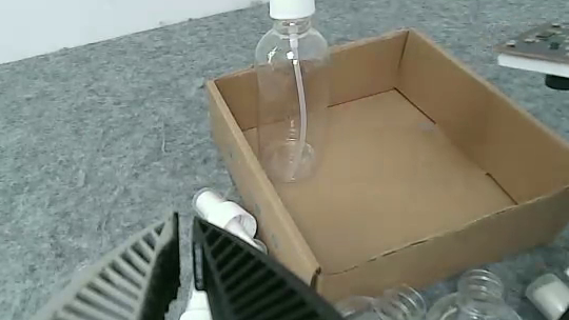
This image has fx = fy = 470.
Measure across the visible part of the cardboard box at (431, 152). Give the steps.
Actual size ≈ 20.0 cm
Edge pixels: (245, 200), (541, 125)
Size in the image = √((541 − 245)² + (200 − 125)²) = 305 px
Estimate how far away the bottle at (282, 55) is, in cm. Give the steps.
Actual size ≈ 4.8 cm
Edge pixels: (255, 55), (328, 55)
Size in the image = 328 − 255 = 73 px
Distance = focal length × actual size ÷ size in the image = 470 × 4.8 ÷ 73 = 30.9 cm
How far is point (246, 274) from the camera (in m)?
0.104
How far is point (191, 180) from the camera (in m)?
0.389
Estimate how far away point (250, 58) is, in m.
0.505
